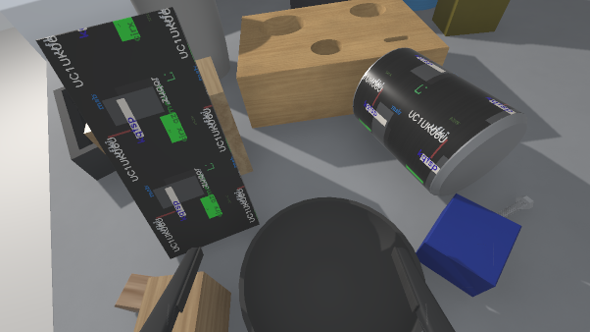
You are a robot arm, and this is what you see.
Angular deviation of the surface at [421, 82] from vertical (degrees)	72°
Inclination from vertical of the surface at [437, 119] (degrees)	50°
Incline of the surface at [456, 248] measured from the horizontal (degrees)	0°
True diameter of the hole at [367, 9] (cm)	4.2 centimetres
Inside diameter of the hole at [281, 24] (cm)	5.5 centimetres
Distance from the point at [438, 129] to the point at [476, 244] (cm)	7.5 centimetres
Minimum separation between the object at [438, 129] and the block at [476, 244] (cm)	0.7 centimetres
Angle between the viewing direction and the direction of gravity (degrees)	41°
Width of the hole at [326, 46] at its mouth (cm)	3.2 centimetres
